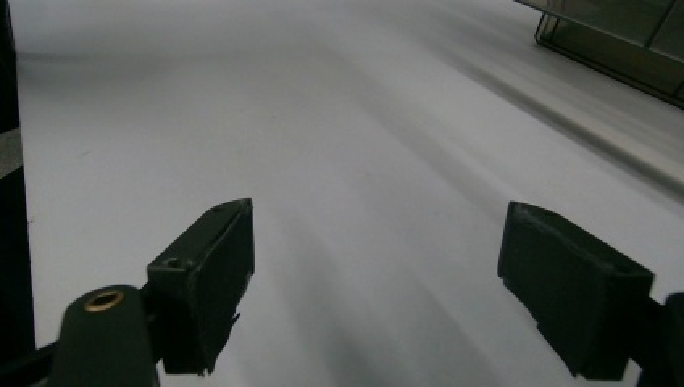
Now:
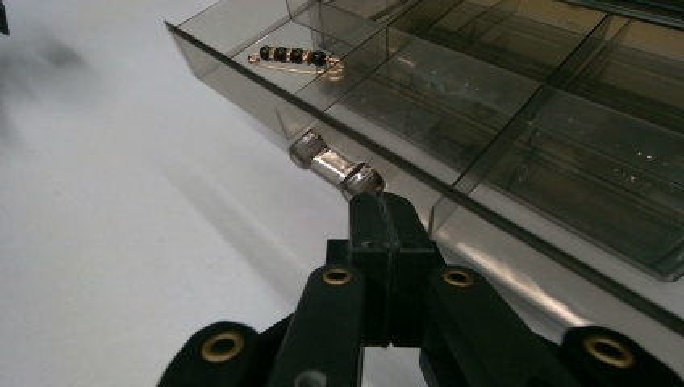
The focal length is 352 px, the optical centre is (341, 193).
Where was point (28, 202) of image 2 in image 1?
[209, 116]
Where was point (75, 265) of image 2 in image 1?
[269, 187]
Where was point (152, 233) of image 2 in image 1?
[356, 166]
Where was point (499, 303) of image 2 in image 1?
on the gripper
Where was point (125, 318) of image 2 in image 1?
[339, 256]
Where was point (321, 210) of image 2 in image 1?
[573, 171]
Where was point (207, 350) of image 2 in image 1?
on the gripper
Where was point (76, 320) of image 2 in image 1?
[281, 247]
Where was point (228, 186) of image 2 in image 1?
[440, 128]
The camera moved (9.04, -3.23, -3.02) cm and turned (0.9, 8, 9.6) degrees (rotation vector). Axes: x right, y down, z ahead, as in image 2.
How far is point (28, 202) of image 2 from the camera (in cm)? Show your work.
Same point in image 1: (209, 116)
Lens distortion: small
With the camera's turn undone = (209, 116) rotated by (-0.9, -8, -9.6) degrees = (139, 146)
Disparity in x = 139 - 28 = 111 px
Pixels from centre = 139 - 341 = -202 px
Depth = (focal length · move right - pixels from centre · move ahead) / disparity = (352 · 9.04 - (-202) · (-3.02)) / 111 = (3182.08 - 610.04) / 111 = 2572.04 / 111 = 23.2 cm
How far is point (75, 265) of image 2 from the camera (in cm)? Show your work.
Same point in image 1: (269, 187)
Lens distortion: small
With the camera's turn undone = (269, 187) rotated by (-0.9, -8, -9.6) degrees = (217, 209)
Disparity in x = 217 - 75 = 142 px
Pixels from centre = 217 - 341 = -124 px
Depth = (focal length · move right - pixels from centre · move ahead) / disparity = (352 · 9.04 - (-124) · (-3.02)) / 142 = (3182.08 - 374.48) / 142 = 2807.6 / 142 = 19.8 cm
